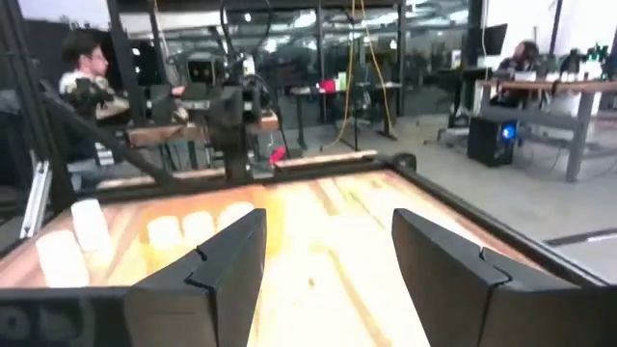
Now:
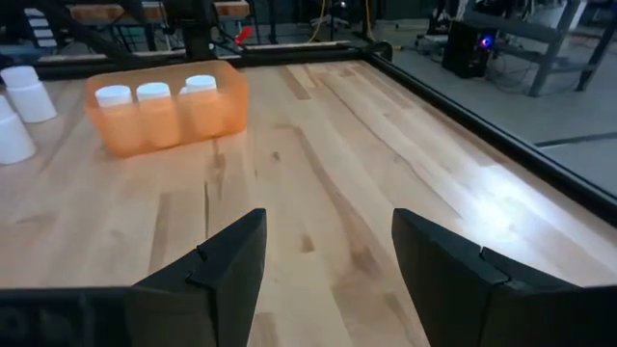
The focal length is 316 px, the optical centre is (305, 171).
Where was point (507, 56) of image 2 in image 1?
[533, 144]
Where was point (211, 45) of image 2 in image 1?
[248, 167]
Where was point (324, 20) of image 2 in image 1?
[348, 122]
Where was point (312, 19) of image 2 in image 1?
[337, 121]
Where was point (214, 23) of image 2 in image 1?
[250, 146]
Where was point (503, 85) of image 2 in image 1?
[535, 172]
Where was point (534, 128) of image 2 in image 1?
[581, 216]
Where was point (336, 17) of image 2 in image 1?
[359, 119]
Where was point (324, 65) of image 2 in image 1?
[352, 176]
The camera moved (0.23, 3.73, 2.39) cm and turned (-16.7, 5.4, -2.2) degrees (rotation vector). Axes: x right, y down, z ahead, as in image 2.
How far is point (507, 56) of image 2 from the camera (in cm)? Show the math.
Match in image 1: (533, 144)
Lens distortion: small
With the camera's turn undone = (533, 144) rotated by (16.7, -5.4, 2.2) degrees = (506, 59)
Shift in y = 59 - 56 = 3 px, too small to triangulate
Estimated depth ≈ 338.5 cm
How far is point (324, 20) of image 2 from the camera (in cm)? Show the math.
Match in image 1: (348, 122)
Lens distortion: small
With the camera's turn undone = (348, 122) rotated by (16.7, -5.4, 2.2) degrees = (324, 22)
Shift in y = 22 - 20 = 2 px, too small to triangulate
Estimated depth ≈ 430.6 cm
